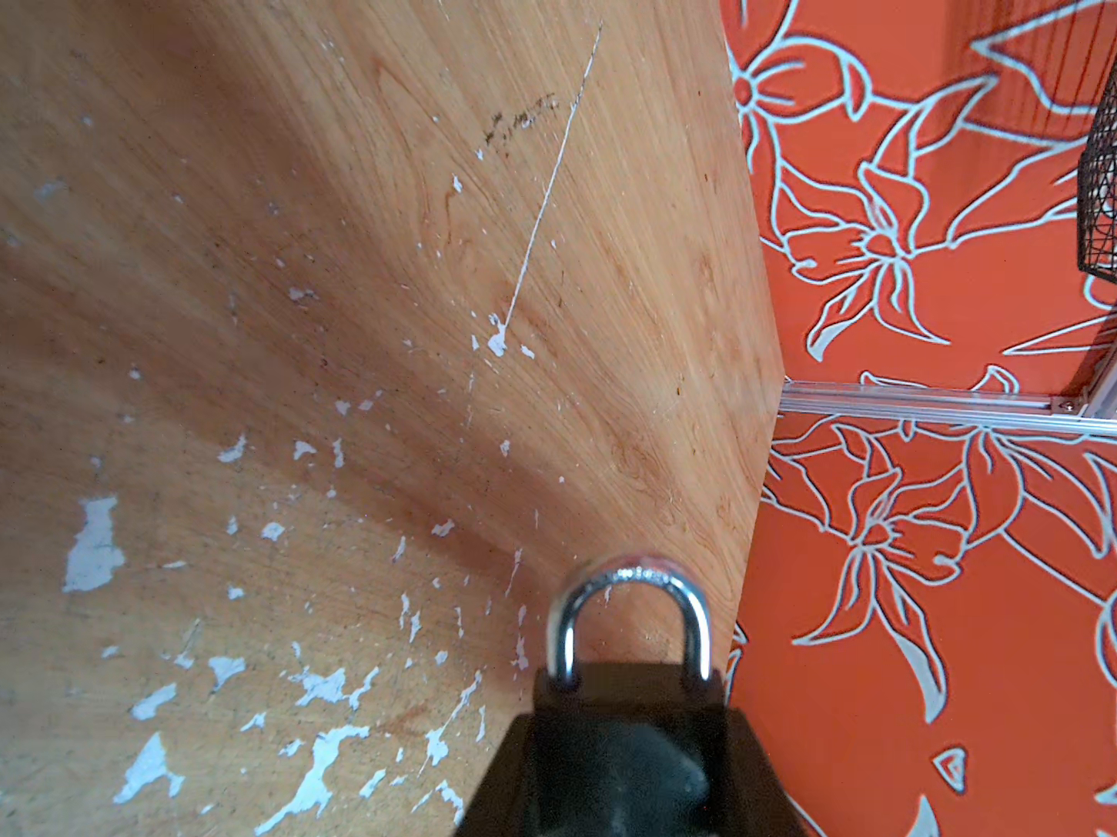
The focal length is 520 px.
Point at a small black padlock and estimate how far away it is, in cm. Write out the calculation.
Pixel: (628, 722)
Endpoints: (534, 705), (723, 705)
Span in the image = 723 - 534 = 189 px
Physical span ≈ 3.0 cm
Depth = focal length · physical span / span in the image = 520 · 3.0 / 189 = 8.3 cm
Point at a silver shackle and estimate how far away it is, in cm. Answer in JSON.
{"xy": [653, 568], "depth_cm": 8.0}
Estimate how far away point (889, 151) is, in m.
0.498
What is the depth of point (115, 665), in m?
0.119
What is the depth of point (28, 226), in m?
0.102
